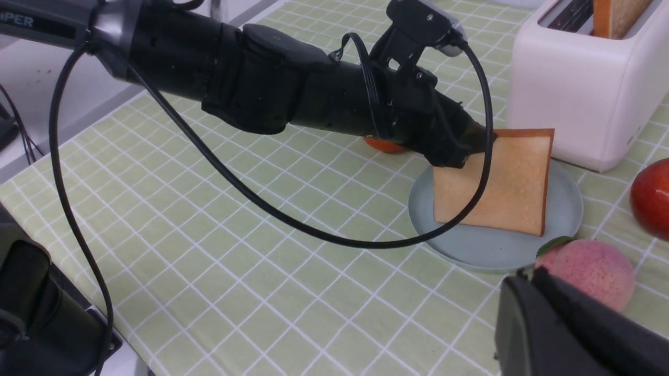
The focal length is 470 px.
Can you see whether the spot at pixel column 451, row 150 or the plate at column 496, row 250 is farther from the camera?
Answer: the plate at column 496, row 250
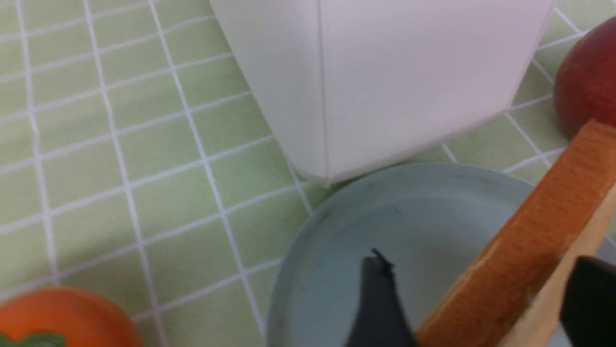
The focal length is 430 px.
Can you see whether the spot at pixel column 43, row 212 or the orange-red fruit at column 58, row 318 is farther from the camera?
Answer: the spot at pixel column 43, row 212
